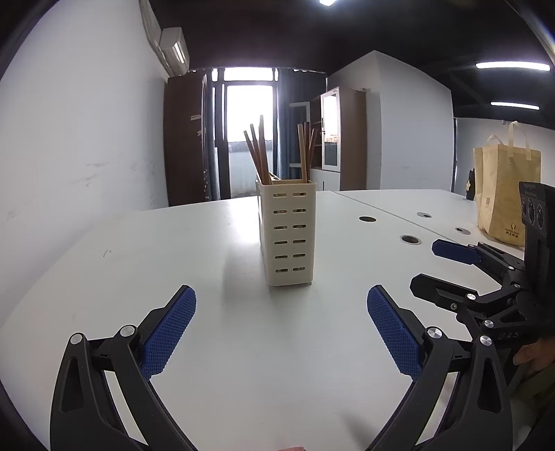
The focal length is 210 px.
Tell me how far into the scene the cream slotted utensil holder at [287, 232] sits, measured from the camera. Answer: about 29.4 centimeters
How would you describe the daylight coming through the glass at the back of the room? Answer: Very bright and overexposed
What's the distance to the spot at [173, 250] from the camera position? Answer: about 47.2 centimeters
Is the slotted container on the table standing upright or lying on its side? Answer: Standing upright
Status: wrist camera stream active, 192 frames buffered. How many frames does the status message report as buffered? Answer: 192 frames
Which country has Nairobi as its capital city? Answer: Nairobi is the capital city of Kenya.
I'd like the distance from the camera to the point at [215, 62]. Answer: about 228.4 centimeters
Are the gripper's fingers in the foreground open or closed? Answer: The gripper's fingers are open, with a wide gap between them.
